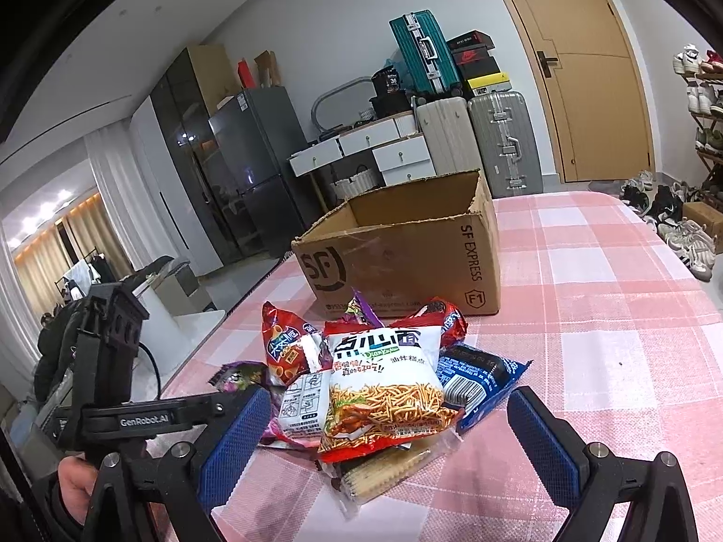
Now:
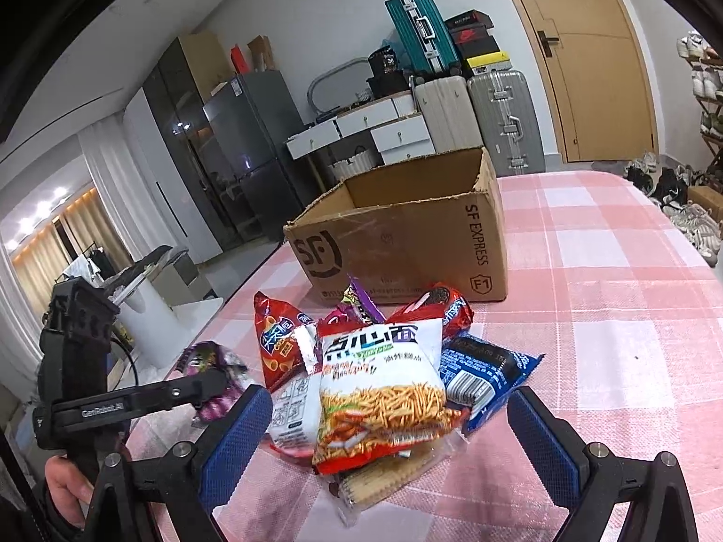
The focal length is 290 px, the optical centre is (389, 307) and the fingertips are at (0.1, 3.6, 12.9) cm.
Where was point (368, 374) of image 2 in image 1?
[376, 372]
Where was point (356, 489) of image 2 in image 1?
[357, 482]
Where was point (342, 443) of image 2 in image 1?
[348, 435]
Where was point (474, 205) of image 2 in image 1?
[469, 225]
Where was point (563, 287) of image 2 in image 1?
[552, 301]
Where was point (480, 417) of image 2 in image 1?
[471, 417]
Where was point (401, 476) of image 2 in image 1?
[399, 470]
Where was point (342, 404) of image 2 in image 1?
[351, 398]
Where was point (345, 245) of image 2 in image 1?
[349, 261]
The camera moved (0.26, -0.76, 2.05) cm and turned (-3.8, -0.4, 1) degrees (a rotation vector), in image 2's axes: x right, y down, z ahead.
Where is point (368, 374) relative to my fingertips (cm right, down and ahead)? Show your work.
Same point in image 1: (376, 372)
Lens distortion: small
Without the rotation = (376, 372) rotated by (3.8, 0.4, -1) degrees = (379, 352)
Disparity in y = 352 − 374 = -22 px
Pixels from centre = 352 − 307 = 45 px
Depth = (focal length × move down − pixels from centre × move ahead) ÷ disparity = (290 × (-0.76) − 45 × 2.05) ÷ (-22) = (-220.4 − 92.25) ÷ (-22) = -312.65 ÷ (-22) = 14.2 cm
Right of the camera = (x − centre x) × depth ÷ focal length = (368 − 389) × 14.2 ÷ 290 = -1.0 cm
Down from the camera = (y − centre y) × depth ÷ focal length = (374 − 307) × 14.2 ÷ 290 = 3.3 cm
From the fingertips = (right, down, depth) − fingertips = (-1.0, 3.3, 14.2) − (0.1, 3.6, 12.9) = (-1.1, -0.3, 1.3) cm
Would the fingertips close on that exact spot? maybe
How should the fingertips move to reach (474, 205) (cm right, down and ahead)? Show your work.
Same point in image 1: (469, 225)
Lens distortion: small
Without the rotation = (469, 225) rotated by (3.8, 0.4, -1) degrees = (471, 202)
Disparity in x = 471 − 474 = -3 px, too small to triangulate
Estimated depth ≈ 20.7 cm
Right of the camera ≈ 6.6 cm
Down from the camera ≈ -7.9 cm
From the fingertips = (right, down, depth) − fingertips = (6.6, -7.9, 20.7) − (0.1, 3.6, 12.9) = (6.5, -11.5, 7.8) cm
Would the fingertips close on that exact spot? no
